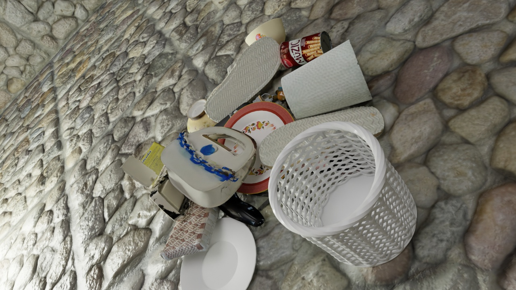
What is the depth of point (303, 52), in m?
0.915
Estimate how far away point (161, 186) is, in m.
0.841
